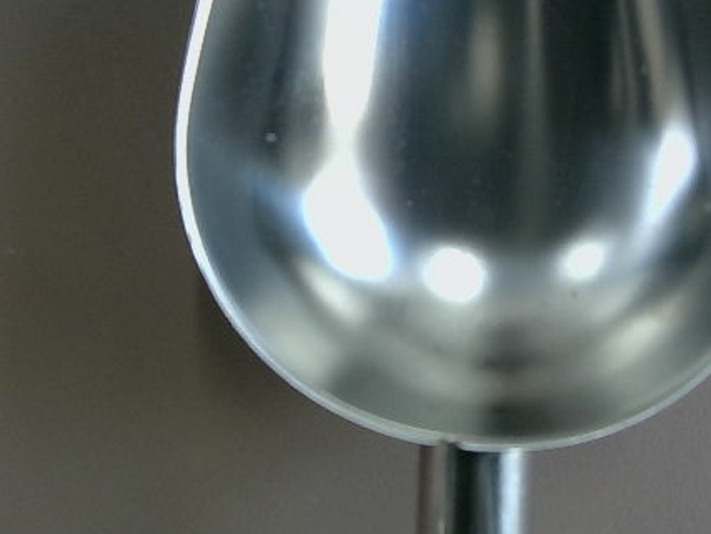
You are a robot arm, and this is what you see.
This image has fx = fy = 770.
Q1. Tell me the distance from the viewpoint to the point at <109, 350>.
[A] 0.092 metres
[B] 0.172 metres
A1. [B]

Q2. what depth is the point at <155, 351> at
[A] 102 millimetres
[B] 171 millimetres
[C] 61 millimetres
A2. [B]

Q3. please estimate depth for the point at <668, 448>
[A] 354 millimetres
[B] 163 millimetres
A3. [B]

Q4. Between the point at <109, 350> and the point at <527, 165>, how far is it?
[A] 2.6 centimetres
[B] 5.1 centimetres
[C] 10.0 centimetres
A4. [C]

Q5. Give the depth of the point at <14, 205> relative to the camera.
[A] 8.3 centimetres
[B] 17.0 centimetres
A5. [B]

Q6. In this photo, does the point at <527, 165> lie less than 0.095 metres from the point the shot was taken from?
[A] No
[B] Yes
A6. [A]

